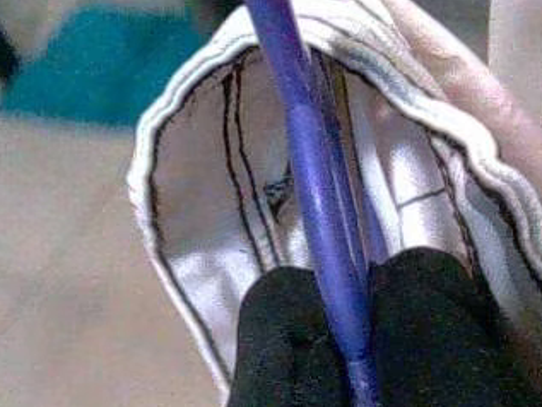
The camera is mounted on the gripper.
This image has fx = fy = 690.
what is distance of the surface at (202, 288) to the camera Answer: About 0.127 meters.
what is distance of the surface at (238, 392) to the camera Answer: About 0.071 meters.
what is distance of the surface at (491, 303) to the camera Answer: About 0.087 meters.
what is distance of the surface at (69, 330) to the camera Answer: About 0.978 meters.
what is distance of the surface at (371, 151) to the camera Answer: About 0.119 meters.
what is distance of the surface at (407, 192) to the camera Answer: About 0.115 meters.
